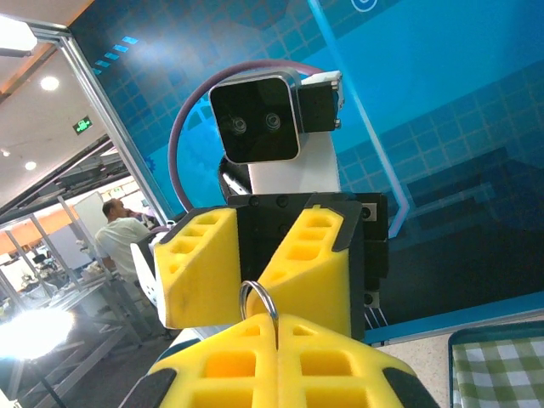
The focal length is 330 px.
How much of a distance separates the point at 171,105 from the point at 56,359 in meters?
3.47

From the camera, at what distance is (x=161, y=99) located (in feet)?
2.43

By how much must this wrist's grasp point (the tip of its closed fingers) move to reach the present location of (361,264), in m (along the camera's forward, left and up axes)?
(0.037, -0.033, 0.012)

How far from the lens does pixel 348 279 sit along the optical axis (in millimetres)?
113

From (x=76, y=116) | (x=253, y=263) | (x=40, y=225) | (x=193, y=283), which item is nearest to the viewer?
(x=193, y=283)

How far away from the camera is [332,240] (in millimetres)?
121

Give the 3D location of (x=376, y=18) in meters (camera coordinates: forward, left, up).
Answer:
(0.571, -0.180, 0.328)

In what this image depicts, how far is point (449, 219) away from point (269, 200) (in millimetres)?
588

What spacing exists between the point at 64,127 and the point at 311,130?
413.9 centimetres

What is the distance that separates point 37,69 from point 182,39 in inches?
119.64

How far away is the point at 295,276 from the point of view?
102 millimetres

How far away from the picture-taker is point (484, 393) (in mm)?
493

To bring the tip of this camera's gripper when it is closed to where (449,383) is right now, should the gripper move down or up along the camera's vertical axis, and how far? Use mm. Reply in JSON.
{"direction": "down", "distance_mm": 253}

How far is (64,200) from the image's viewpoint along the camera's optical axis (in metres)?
3.95

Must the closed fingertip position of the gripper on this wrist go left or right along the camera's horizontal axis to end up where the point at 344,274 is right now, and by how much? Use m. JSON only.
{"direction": "right", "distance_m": 0.023}

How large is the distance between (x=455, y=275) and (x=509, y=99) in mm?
349

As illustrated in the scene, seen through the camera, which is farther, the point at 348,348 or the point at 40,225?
the point at 40,225

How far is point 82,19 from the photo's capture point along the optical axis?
0.73 metres

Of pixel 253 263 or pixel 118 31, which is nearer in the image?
pixel 253 263

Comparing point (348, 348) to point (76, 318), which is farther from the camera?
point (76, 318)

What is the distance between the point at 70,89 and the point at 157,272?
12.923ft

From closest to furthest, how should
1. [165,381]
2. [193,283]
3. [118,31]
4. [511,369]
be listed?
[165,381] → [193,283] → [511,369] → [118,31]

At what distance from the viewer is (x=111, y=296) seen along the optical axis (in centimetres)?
338.0

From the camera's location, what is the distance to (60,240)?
371.0 centimetres

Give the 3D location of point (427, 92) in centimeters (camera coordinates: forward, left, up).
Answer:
(58.8, -27.5, 20.5)

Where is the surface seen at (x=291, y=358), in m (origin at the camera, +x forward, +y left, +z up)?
(0.067, -0.004, -0.031)

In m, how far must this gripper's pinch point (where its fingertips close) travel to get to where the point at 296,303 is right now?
0.01
